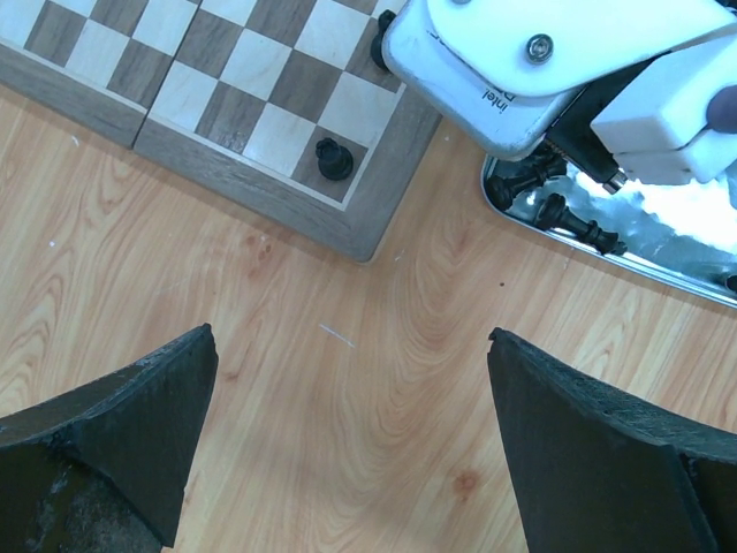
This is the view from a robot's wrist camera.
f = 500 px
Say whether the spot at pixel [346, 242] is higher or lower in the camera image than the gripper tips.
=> higher
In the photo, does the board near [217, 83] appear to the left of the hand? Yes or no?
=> yes
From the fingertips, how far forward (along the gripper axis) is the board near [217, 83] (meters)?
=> 0.166
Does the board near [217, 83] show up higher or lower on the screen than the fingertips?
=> higher
